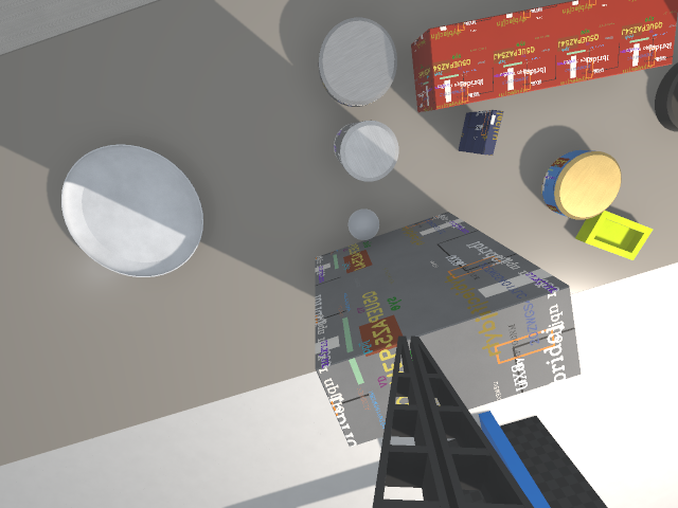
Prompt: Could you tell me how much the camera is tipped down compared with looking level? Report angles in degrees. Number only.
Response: 71

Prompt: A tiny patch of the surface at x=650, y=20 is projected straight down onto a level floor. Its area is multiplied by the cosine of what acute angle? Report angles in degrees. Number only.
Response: 0

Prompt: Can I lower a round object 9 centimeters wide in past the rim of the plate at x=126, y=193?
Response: yes

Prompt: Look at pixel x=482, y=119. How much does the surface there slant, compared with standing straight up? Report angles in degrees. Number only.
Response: 0

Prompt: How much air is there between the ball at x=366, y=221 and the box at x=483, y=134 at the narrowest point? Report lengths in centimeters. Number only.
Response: 13

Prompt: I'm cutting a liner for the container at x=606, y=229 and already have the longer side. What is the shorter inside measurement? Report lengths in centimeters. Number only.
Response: 3

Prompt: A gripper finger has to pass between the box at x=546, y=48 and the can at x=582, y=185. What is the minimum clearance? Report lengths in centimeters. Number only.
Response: 8

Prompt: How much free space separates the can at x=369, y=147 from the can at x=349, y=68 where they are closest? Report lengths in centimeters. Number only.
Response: 2

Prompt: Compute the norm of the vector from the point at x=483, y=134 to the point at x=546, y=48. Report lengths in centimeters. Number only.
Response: 10

